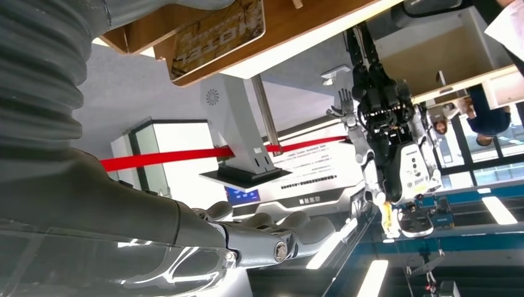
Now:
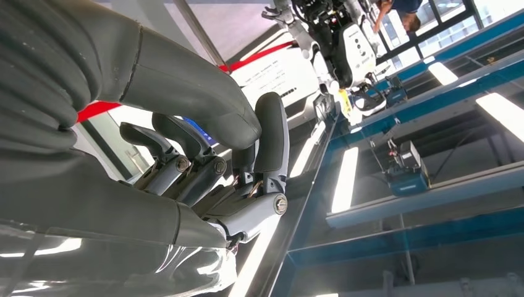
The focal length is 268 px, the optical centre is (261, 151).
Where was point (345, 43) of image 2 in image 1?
[401, 160]
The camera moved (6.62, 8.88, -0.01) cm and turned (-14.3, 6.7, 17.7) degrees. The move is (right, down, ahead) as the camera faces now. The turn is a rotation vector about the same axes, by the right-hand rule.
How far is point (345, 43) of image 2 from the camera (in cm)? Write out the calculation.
In image 1: (401, 160)
Lens distortion: small
Corrected for the turn = (401, 160) rotated by (14.3, -6.7, -17.7) degrees = (354, 56)
Parallax in y = 56 - 43 = 13 px
Pixels from centre = 56 - 151 = -95 px
Depth = (focal length * move down - pixels from centre * move ahead) / parallax = (268 * 8.88 - (-95) * (-0.01)) / 13 = (2379.84 - 0.95) / 13 = 2378.89 / 13 = 183.0 cm
